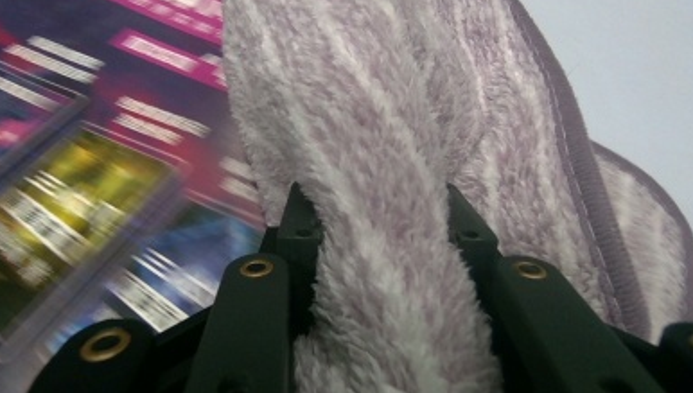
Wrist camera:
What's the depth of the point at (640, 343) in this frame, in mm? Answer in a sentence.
The point at (640, 343) appears at a camera distance of 66 mm.
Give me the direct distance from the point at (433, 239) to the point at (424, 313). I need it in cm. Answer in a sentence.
The vector from the point at (433, 239) to the point at (424, 313) has a length of 1.5 cm.
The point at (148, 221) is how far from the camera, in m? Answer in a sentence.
In this image, the depth of the point at (148, 221) is roughly 0.116 m.
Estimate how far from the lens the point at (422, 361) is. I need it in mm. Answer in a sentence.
The range from the camera to the point at (422, 361) is 65 mm.
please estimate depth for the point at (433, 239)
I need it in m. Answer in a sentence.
In camera coordinates, the point at (433, 239) has a depth of 0.078 m.
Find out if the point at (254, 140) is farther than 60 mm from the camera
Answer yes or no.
yes
